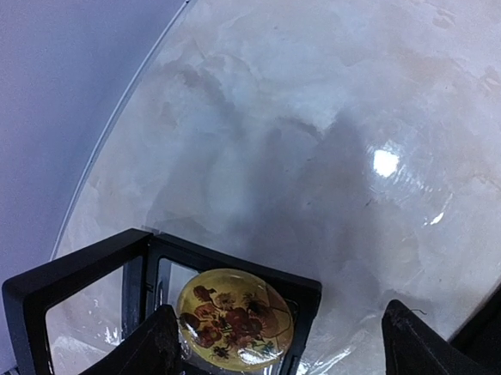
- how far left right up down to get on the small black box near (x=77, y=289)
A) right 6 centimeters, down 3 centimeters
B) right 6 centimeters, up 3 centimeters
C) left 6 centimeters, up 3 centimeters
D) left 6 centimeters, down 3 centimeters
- C) left 6 centimeters, up 3 centimeters
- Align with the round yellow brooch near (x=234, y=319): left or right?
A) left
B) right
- A) left
